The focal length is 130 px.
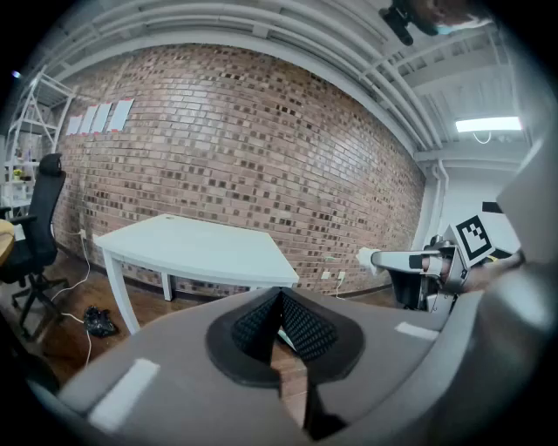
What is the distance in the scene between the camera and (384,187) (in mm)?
1396

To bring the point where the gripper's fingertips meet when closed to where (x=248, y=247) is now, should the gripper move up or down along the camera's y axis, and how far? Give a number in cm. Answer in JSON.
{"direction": "down", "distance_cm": 7.4}

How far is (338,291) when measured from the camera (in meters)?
1.466

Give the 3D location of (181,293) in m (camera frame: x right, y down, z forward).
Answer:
(-0.836, 0.627, 0.909)

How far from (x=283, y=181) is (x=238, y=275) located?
0.804m

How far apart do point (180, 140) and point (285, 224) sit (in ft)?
3.417

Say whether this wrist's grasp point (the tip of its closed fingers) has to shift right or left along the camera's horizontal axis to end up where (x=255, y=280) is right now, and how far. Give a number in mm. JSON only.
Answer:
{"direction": "left", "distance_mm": 82}

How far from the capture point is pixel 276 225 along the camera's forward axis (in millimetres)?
1060

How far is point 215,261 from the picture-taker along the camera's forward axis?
0.428 m

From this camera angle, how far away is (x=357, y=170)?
1208mm

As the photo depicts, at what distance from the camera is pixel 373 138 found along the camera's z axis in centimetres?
122.4

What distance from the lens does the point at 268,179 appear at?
0.974m

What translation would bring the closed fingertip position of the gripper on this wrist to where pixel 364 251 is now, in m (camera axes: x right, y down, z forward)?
(0.141, -0.003, 0.092)

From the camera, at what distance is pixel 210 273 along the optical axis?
37.2 cm

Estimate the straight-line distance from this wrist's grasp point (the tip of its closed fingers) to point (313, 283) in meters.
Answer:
1.390

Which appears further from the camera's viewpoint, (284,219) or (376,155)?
(376,155)

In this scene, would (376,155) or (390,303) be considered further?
(390,303)

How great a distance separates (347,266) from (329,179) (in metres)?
1.038

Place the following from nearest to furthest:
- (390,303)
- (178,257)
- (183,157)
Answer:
1. (178,257)
2. (183,157)
3. (390,303)

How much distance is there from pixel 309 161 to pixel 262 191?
1.576ft

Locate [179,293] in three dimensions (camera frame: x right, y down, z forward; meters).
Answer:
(-0.858, 0.619, 0.902)

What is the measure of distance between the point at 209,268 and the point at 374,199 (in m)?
1.742

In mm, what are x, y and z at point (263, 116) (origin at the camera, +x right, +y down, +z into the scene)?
(-111, -830, 862)

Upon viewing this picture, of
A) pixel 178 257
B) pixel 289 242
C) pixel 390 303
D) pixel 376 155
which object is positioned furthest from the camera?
pixel 390 303

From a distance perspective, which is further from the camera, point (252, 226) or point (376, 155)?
point (376, 155)

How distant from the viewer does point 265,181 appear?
96.9 centimetres

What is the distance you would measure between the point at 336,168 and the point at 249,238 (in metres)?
0.997
